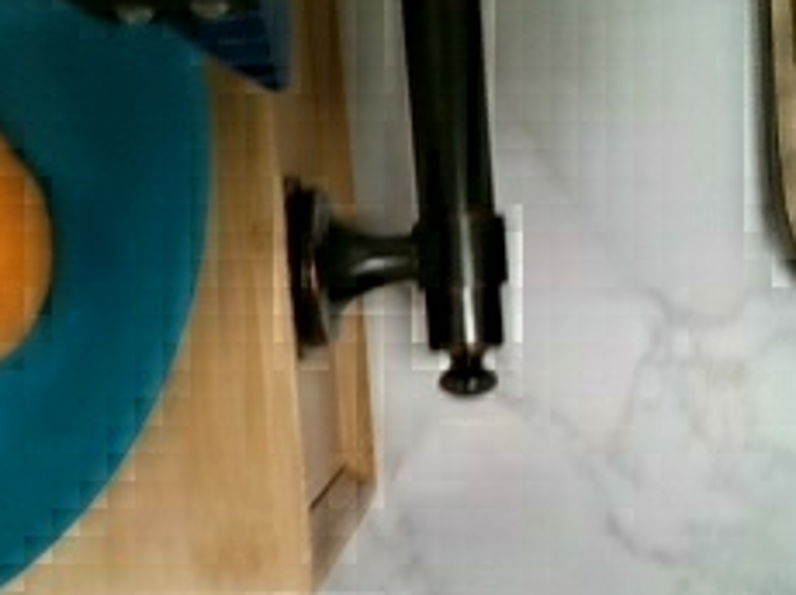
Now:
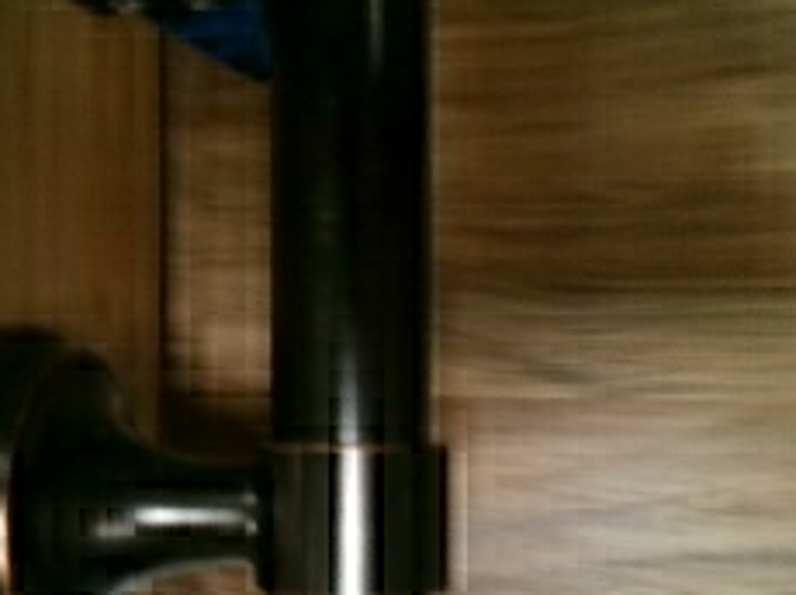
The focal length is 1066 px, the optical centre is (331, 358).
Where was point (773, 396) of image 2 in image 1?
out of view
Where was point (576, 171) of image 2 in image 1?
out of view
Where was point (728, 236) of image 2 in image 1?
out of view
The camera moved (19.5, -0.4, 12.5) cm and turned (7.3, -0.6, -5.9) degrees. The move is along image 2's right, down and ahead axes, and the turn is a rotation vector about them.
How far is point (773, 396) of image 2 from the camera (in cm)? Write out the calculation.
Match in image 1: out of view, so can't triangulate
Estimated depth ≈ 19.2 cm
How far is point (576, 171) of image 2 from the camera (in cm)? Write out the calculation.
Match in image 1: out of view, so can't triangulate
Estimated depth ≈ 20.0 cm
